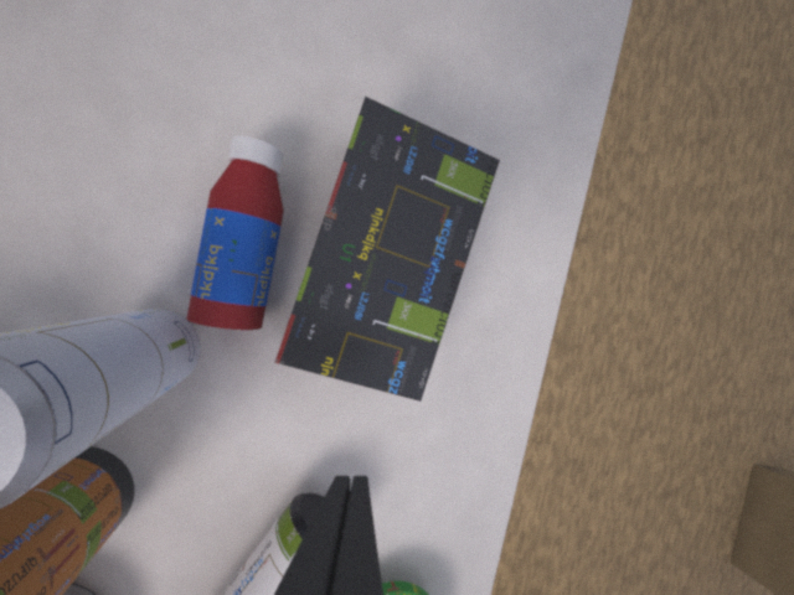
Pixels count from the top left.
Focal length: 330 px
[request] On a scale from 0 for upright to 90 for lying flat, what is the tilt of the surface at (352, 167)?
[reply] around 90°
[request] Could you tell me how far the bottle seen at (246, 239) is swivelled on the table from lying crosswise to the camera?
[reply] around 79°
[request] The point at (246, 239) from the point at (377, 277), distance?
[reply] around 80 millimeters
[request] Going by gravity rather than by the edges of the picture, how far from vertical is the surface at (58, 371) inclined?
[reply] around 0°
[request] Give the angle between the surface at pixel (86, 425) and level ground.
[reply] around 90°
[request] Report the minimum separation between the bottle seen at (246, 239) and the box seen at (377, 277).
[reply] around 17 millimeters
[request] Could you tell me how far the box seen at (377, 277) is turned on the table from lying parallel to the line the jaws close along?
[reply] around 72°
